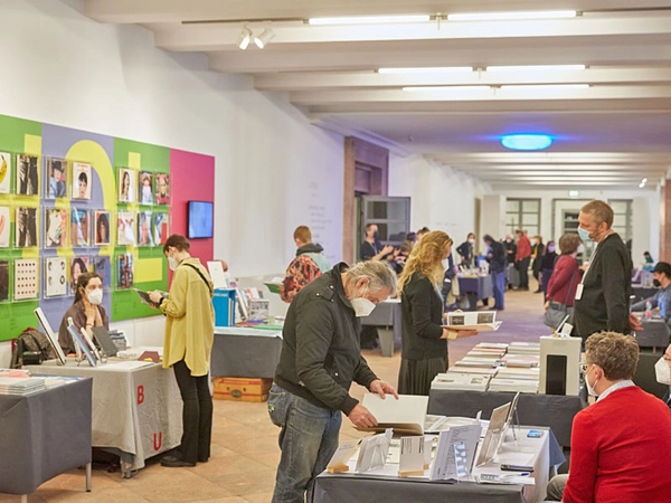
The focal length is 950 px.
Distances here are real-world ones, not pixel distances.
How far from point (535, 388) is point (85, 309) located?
3.09 m

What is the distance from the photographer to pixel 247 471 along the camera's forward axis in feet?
20.3

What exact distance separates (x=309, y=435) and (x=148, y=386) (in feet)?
7.96

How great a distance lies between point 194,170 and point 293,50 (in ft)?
5.02

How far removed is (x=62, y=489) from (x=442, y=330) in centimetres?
246

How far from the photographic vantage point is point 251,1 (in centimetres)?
690

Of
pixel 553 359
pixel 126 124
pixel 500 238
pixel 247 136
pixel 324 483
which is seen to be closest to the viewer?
pixel 324 483

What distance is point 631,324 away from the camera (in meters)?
5.72

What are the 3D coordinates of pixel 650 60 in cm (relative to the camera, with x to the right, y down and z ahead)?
(284, -172, 859)

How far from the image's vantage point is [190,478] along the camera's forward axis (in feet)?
19.6

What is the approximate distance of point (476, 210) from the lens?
106ft

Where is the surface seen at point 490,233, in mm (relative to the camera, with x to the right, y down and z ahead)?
(5387, -642, 33125)

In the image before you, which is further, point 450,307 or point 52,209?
point 450,307

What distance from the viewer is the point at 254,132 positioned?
11.1 meters

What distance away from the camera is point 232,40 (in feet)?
27.2

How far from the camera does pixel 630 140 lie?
16453 mm

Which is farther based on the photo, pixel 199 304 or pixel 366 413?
pixel 199 304

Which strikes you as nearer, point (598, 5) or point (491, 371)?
point (491, 371)

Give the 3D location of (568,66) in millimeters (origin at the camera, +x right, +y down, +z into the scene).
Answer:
(2370, -1881, 9680)

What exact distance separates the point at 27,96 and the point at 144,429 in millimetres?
2488

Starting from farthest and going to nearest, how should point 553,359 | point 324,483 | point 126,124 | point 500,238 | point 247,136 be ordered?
1. point 500,238
2. point 247,136
3. point 126,124
4. point 553,359
5. point 324,483

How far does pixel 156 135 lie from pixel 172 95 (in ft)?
1.80

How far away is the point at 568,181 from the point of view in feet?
101
